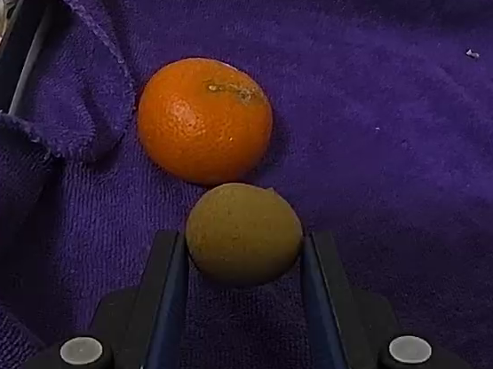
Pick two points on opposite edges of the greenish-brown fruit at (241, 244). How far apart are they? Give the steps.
Real size ≈ 2.2 cm
Edges: (233, 284), (254, 186)
Size in the image = √((254 - 233)² + (284 - 186)²) = 100 px
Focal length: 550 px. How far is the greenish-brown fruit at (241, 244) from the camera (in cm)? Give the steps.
Distance from the camera = focal length × real size / size in the image = 550 × 2.2 / 100 = 12.1 cm
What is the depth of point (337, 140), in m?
0.198
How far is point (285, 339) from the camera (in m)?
0.137
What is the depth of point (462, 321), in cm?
15.0
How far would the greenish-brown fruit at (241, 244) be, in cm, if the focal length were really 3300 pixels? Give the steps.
Distance from the camera = focal length × real size / size in the image = 3300 × 2.2 / 100 = 72.6 cm
